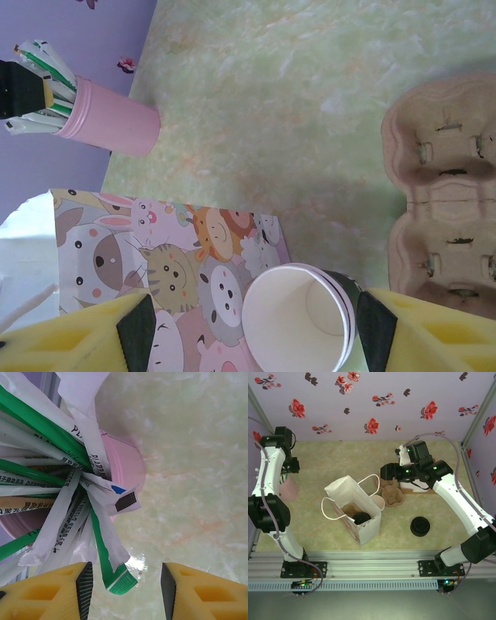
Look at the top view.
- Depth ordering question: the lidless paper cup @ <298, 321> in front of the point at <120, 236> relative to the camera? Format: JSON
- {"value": false}
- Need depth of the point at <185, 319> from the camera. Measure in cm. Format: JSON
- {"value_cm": 21.1}
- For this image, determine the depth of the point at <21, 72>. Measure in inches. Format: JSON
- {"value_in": 13.3}
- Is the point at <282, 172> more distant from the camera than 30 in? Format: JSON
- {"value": false}
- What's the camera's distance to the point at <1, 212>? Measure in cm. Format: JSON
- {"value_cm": 60.2}
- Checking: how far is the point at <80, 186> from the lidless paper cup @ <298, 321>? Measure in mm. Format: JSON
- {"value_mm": 617}
